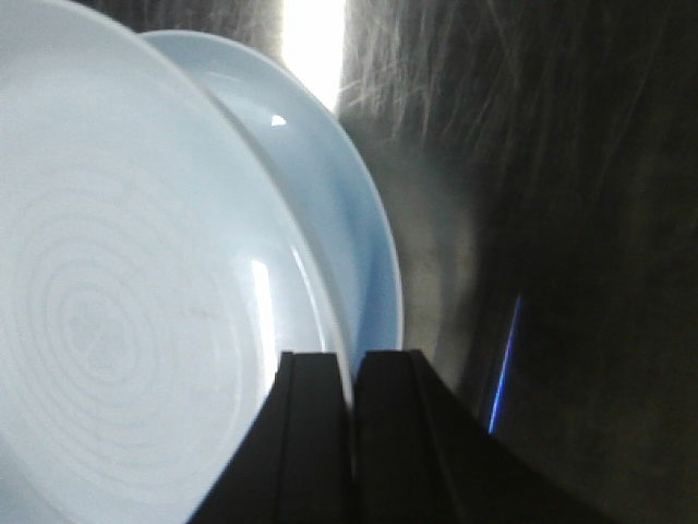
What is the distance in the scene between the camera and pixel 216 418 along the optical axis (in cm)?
14.8

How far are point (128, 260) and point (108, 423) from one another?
0.160ft

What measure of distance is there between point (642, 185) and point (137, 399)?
152 millimetres

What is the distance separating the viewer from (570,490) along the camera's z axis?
0.157 metres

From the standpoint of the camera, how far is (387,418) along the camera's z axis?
0.089m

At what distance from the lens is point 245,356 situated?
14.4 centimetres

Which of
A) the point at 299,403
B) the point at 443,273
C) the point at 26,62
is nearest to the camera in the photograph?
the point at 299,403

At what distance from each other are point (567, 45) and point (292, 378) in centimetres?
12.3

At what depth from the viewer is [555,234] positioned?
0.514ft

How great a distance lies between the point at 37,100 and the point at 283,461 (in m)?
0.122

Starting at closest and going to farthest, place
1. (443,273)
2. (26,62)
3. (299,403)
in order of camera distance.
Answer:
(299,403) → (26,62) → (443,273)

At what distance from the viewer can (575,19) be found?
154mm

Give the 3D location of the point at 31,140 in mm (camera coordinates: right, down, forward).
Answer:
(-88, -29, 152)

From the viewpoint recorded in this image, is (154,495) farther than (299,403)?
Yes

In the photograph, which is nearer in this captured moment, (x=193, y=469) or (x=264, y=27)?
(x=193, y=469)

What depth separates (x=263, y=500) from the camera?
0.070 m

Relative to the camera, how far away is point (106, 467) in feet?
0.531

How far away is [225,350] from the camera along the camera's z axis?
146 millimetres

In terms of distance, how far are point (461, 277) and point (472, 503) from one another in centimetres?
11.0

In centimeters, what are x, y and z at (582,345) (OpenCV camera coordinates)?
(6.6, 2.9, 15.4)

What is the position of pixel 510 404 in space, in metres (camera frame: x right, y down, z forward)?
(0.049, 0.049, 0.165)

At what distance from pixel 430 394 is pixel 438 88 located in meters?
0.109
